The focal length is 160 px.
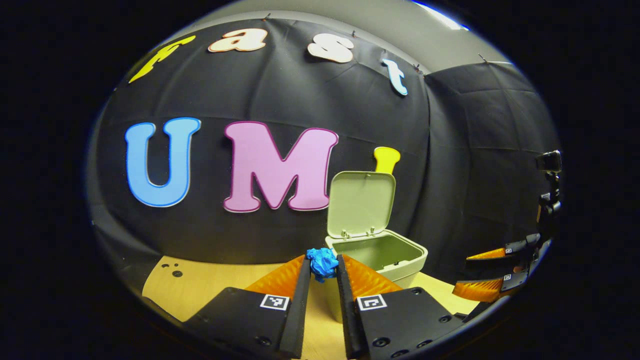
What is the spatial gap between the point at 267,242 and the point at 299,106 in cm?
54.5

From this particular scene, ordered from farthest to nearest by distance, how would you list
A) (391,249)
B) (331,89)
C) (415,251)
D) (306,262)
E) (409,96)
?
1. (409,96)
2. (331,89)
3. (391,249)
4. (415,251)
5. (306,262)

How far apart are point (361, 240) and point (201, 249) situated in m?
0.57

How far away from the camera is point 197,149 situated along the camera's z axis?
0.35 meters

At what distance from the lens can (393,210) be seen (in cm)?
70.9

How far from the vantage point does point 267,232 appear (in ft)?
1.67

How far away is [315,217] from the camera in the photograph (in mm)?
563

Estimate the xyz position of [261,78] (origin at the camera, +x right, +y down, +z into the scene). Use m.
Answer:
(-0.190, -0.390, 0.381)

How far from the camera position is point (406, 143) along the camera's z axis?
2.249ft

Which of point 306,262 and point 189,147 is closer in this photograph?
point 306,262

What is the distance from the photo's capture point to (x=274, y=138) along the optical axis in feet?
1.45

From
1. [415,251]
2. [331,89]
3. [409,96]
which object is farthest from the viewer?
[409,96]

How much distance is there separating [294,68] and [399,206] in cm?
82.5

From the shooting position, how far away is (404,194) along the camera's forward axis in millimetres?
728

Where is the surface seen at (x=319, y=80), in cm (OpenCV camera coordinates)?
(-0.5, -42.7, 46.1)

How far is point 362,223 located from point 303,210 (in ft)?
0.69

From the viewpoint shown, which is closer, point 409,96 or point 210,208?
point 210,208

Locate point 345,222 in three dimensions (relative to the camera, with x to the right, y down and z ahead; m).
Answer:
(0.066, 0.113, 0.403)

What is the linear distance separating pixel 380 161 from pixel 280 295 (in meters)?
0.64

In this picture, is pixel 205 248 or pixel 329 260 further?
pixel 205 248

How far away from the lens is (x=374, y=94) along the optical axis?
22.30 inches

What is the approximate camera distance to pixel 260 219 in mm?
485

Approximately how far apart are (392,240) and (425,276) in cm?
34.9
